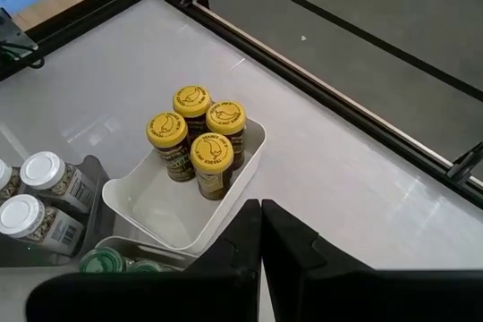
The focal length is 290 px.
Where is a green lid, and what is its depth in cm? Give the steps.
Pixel: (101, 260)
Endpoints: (81, 259), (123, 259)
Size in the image = 123 - 81 = 42 px
Actual size ≈ 4.3 cm
Distance from the camera = focal length · actual size / size in the image = 290 · 4.3 / 42 = 29.7 cm
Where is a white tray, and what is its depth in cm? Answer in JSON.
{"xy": [163, 205], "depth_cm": 42.3}
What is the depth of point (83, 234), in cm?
40.0
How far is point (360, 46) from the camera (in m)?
1.780
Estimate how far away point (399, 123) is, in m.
1.495
